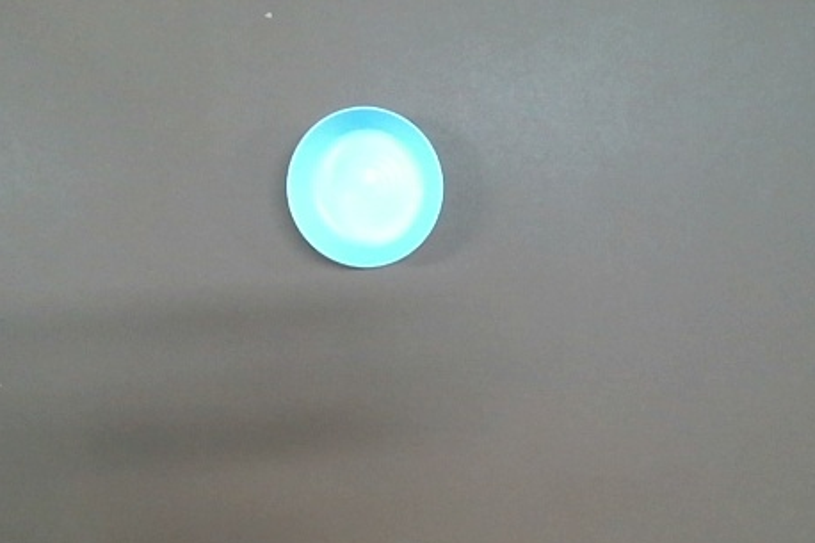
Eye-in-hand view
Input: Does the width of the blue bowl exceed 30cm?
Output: No.
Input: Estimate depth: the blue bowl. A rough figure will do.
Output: Approximately 57cm.
